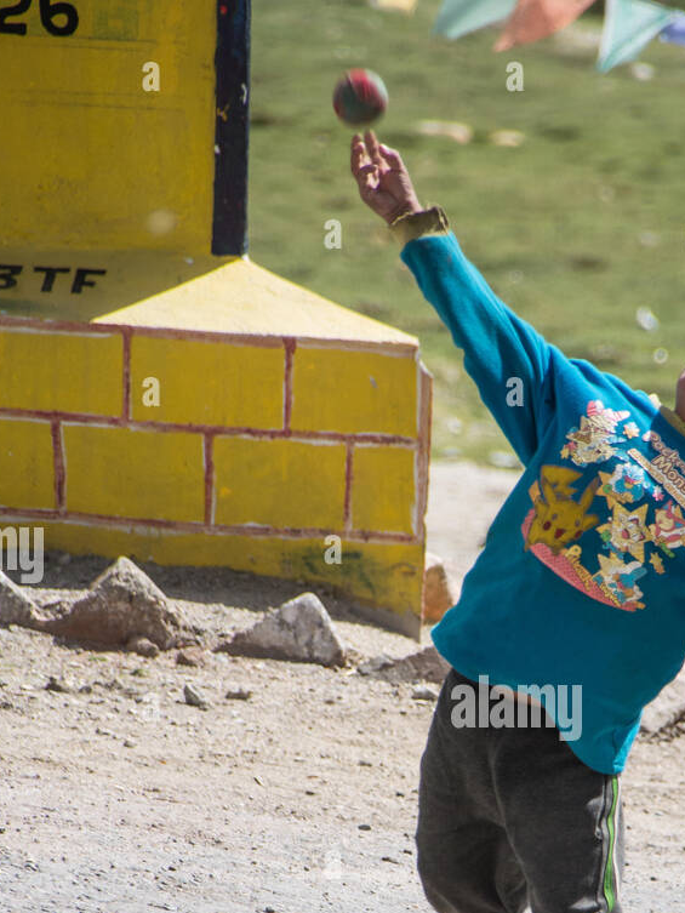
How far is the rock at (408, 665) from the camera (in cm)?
947.7
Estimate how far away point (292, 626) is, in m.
9.414
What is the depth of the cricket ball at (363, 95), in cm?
581.6
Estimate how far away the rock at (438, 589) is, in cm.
1058.6
